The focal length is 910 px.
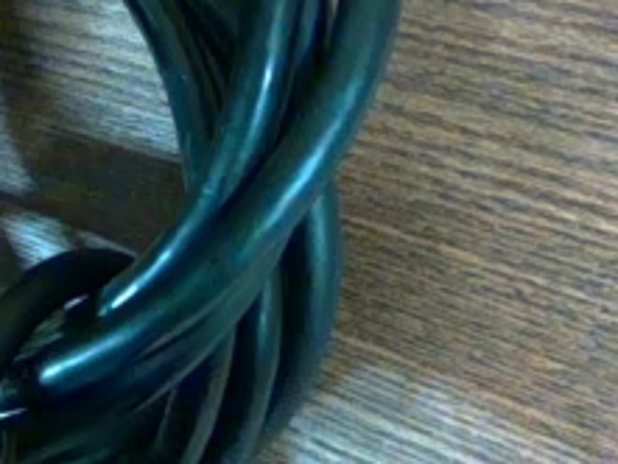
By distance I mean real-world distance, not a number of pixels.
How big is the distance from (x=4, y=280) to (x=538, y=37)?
0.08 m

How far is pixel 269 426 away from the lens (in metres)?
0.11

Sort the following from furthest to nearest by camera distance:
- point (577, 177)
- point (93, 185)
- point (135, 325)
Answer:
point (93, 185) > point (577, 177) > point (135, 325)

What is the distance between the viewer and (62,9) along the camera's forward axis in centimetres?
12.7

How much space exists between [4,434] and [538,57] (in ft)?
0.23

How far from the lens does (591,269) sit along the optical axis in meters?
0.11

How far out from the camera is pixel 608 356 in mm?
111

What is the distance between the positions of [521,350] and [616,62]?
0.03 metres

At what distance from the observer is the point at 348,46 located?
8.5 cm

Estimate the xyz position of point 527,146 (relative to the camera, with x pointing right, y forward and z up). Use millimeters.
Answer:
(23, 110, 10)

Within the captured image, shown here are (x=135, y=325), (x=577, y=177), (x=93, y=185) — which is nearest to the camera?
(x=135, y=325)

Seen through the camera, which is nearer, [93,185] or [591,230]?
[591,230]

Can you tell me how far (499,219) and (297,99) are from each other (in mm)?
35

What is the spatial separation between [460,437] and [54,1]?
0.08 m

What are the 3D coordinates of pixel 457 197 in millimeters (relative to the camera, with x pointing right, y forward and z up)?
(16, 113, 4)

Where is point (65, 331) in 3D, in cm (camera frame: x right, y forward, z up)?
(-2.5, 9.2, -1.0)

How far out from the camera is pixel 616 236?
10.9 centimetres

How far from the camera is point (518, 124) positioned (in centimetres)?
11.0

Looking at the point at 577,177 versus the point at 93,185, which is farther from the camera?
the point at 93,185

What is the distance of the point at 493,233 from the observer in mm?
113

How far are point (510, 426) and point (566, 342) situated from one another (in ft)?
0.04

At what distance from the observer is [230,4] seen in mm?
101

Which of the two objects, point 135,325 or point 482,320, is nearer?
point 135,325
